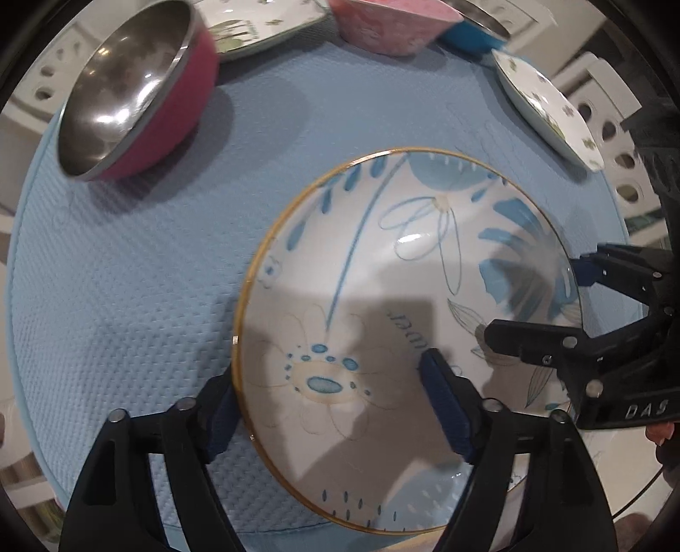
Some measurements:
1. need distance pixel (414,330) to pixel (165,322)
Use millimetres. Answer in a sentence.
It comes to 119 millimetres.
2. need distance pixel (418,307) to pixel (242,71)
Use millimetres. Answer in a sentence.
It comes to 200 millimetres.
3. need distance pixel (327,401) to pixel (484,100)
Use millimetres. Answer in a sentence.
It comes to 280 millimetres.
4. Tell me which of pixel (230,335) and pixel (242,71) sits nearer to the lens. Answer in a sentence.
Pixel (230,335) is in front.
5. Work out how far pixel (484,100) is from the camera's viewpoint. Use millimetres. Tell me briefly.
175 millimetres from the camera.
6. depth from camera for pixel (418,307)
Use millimetres. Tell me briefly.
Estimated at 125 millimetres.
7. Depth-wise, pixel (414,330) or pixel (165,322): which comes first? Answer in a sentence.
Pixel (165,322) is nearer.
